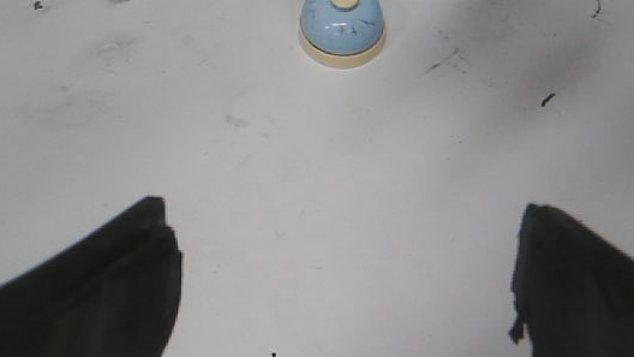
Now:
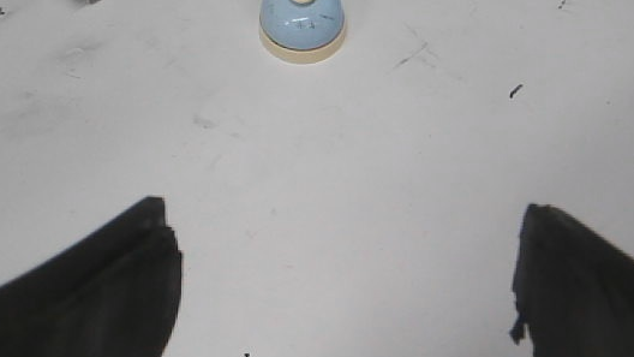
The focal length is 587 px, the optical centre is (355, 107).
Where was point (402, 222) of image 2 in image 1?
[430, 229]
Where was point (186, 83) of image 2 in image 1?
[219, 82]
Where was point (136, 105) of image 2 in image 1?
[169, 101]
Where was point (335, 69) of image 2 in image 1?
[366, 72]
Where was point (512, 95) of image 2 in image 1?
[543, 104]
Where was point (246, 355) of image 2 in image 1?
[273, 354]
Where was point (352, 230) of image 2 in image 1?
[380, 234]
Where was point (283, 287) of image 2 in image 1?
[311, 289]
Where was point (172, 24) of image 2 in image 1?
[206, 23]
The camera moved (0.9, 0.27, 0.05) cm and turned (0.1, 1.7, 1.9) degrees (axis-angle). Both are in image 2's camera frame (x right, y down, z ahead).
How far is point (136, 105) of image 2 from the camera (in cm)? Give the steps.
Same point in image 1: (169, 101)
Lens distortion: small
Corrected for the turn = (169, 101) rotated by (-0.1, -1.7, -1.9) degrees = (150, 108)
Disparity in x = 150 − 136 = 14 px
Pixels from centre = 150 − 355 = -205 px
Depth = (focal length × move right − pixels from centre × move ahead) ÷ disparity = (587 × 0.9 − (-205) × 0.05) ÷ 14 = (528.3 − (-10.25)) ÷ 14 = 538.55 ÷ 14 = 38.5 cm
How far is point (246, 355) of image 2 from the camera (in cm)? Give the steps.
Same point in image 1: (273, 354)
Lens distortion: small
Corrected for the turn = (273, 354) rotated by (-0.1, -1.7, -1.9) degrees = (263, 359)
Disparity in x = 263 − 246 = 17 px
Pixels from centre = 263 − 355 = -92 px
Depth = (focal length × move right − pixels from centre × move ahead) ÷ disparity = (587 × 0.9 − (-92) × 0.05) ÷ 17 = (528.3 − (-4.6)) ÷ 17 = 532.9 ÷ 17 = 31.3 cm
